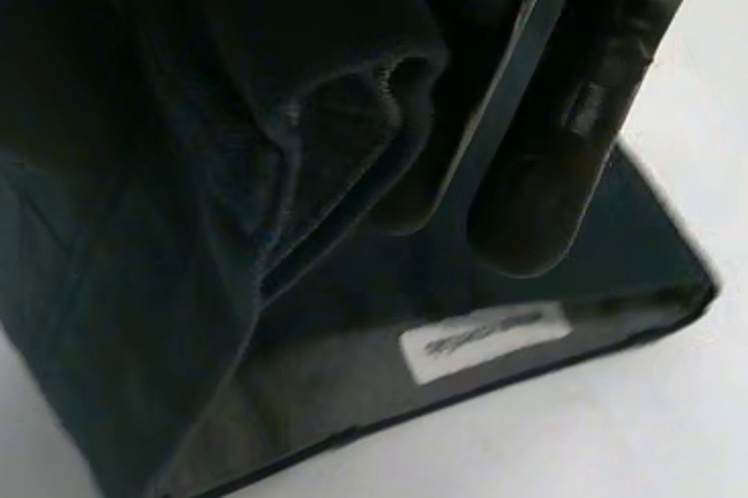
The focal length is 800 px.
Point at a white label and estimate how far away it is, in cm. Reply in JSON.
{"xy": [482, 344], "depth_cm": 26.8}
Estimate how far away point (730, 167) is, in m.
0.381
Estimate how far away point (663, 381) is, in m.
0.298
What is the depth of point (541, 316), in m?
0.284
